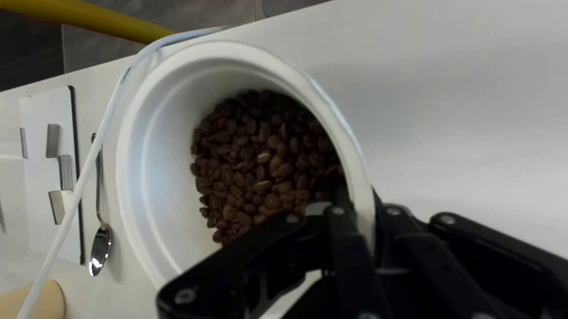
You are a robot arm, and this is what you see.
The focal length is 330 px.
How far away from the viewer does the point at (298,283) sit, in meters? Digits only. -> 0.122
how far away is the point at (80,263) from the camera in this shot
Report lengths in meters. Digits only. -> 0.555
what depth is the point at (150,297) at
Report lengths in meters. Digits only. -> 0.460
Find the distance between the point at (421,17) and the camera. Report lengths in meters. Digits only. -> 0.250
